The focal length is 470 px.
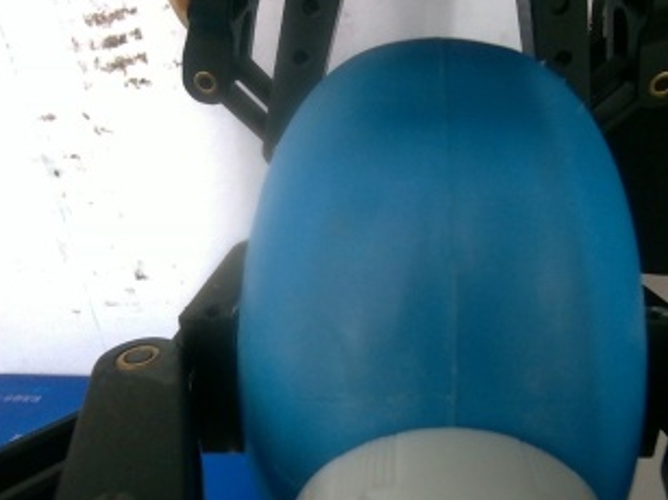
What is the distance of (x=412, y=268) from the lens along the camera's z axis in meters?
0.06

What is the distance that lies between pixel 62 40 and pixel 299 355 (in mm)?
264

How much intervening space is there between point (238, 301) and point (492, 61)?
0.06 meters

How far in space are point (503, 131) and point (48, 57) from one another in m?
0.27

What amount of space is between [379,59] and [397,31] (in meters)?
0.17

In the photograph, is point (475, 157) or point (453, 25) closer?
point (475, 157)

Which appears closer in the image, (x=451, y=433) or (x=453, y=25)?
(x=451, y=433)

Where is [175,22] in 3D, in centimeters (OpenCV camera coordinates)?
(-8.0, -11.5, 24.3)

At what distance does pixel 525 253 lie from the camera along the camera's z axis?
0.203 feet

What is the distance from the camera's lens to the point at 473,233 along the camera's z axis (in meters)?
0.06

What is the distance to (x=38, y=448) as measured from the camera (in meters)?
0.07

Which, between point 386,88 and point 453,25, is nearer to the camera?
point 386,88

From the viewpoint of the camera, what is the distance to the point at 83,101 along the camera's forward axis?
0.27m

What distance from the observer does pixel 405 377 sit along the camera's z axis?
6.2cm

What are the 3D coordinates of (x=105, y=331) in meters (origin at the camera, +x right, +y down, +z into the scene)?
(-0.152, 0.055, 0.323)

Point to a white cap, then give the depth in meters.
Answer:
(447, 481), 0.052 meters

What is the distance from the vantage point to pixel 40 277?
0.31m

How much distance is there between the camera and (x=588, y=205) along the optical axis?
0.07m
